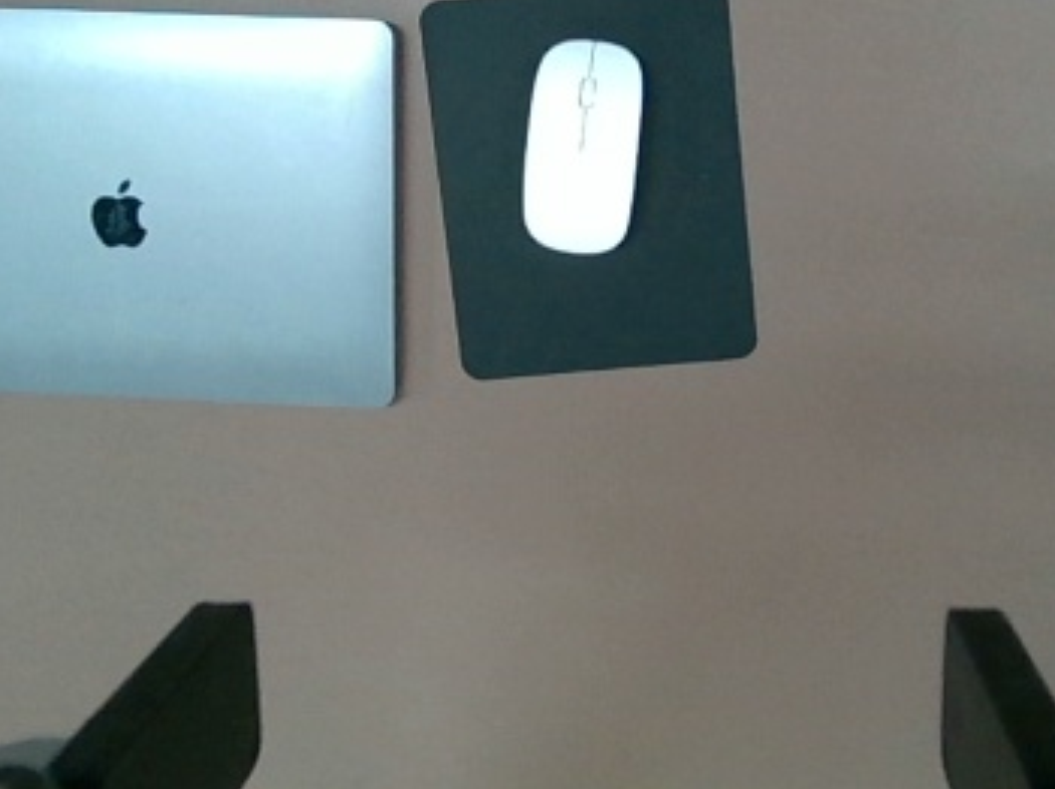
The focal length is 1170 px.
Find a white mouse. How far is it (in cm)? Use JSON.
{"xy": [586, 106], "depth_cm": 60.6}
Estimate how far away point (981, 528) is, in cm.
65.6
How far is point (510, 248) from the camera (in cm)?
63.8
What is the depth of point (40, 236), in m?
0.63
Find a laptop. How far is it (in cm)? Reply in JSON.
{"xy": [103, 200], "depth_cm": 63.0}
